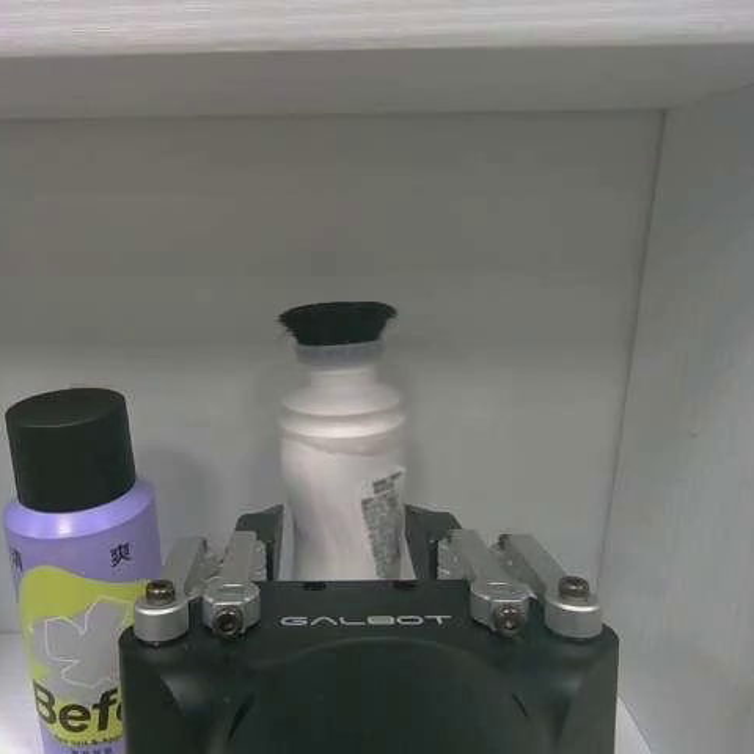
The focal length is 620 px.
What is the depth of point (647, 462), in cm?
20.3
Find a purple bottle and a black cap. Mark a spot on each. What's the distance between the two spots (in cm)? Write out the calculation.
Purple bottle: pixel (82, 517), depth: about 17.6 cm
Black cap: pixel (71, 451), depth: about 17.4 cm
Offset across the image: about 1.9 cm
Depth offset = 17.6 - 17.4 = 0.2 cm
Straight-line distance = sqrt(offset across the image^2 + depth offset^2) = sqrt(1.9^2 + 0.2^2) = 1.9 cm
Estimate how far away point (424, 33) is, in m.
0.117
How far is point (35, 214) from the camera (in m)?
0.209
